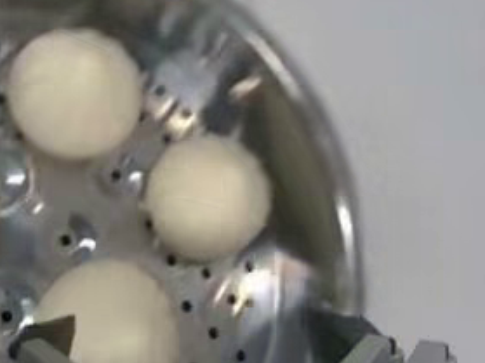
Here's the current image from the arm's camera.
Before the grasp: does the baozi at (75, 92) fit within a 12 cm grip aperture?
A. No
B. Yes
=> B
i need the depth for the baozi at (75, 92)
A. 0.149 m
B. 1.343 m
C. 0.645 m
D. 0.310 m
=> D
